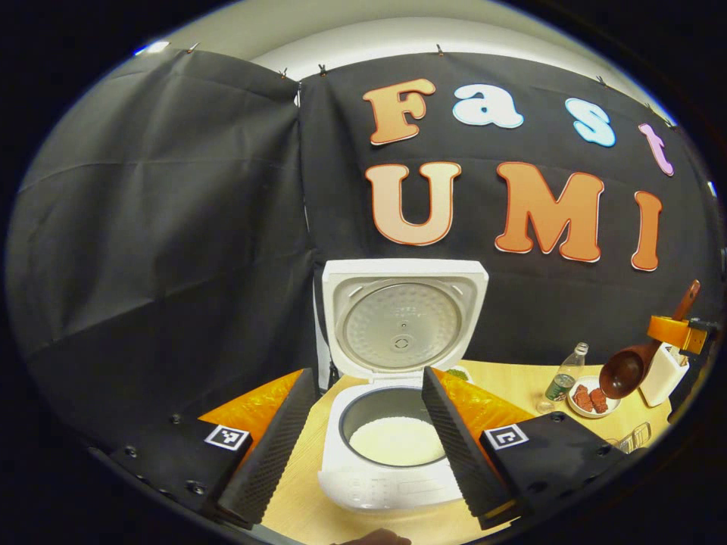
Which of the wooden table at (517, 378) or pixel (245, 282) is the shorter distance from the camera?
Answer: The wooden table at (517, 378) is in front.
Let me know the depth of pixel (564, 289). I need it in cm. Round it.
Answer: Roughly 54 centimetres from the viewpoint.
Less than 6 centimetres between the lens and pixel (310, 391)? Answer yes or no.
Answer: No.
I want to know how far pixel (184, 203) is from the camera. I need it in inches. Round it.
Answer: About 20 inches from the camera.
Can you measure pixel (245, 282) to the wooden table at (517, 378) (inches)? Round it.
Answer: It comes to 37 inches.
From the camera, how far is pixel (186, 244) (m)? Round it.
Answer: Depth: 0.53 metres.
